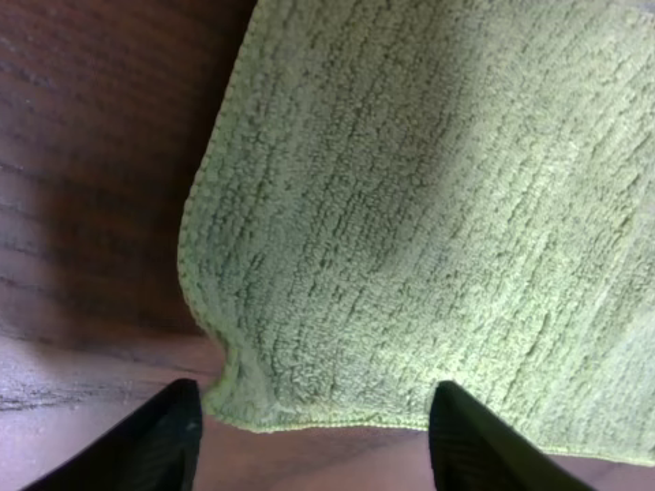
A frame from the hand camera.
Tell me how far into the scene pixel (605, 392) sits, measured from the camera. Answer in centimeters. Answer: Approximately 20.7 cm.
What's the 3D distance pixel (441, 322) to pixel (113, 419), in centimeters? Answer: Approximately 9.7 cm.
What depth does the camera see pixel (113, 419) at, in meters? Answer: Approximately 0.106 m.
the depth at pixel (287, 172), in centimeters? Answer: Approximately 10.3 cm.
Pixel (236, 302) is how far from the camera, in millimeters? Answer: Approximately 107 mm.
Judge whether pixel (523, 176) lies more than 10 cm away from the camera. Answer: Yep.
